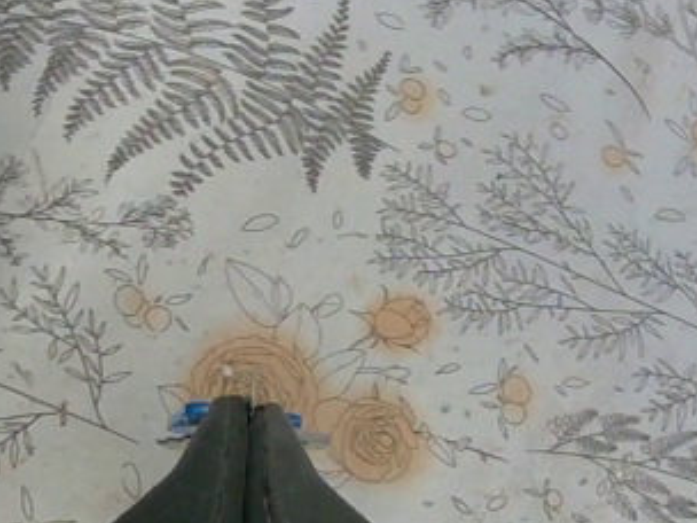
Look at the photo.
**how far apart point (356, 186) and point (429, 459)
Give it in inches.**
Straight line: 4 inches.

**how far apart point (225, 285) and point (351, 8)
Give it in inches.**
Straight line: 4 inches.

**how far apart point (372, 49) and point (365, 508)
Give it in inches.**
Straight line: 6 inches.

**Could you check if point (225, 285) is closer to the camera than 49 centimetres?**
Yes

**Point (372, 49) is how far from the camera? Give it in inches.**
13 inches from the camera.

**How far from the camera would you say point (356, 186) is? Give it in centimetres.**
Depth: 30 centimetres.

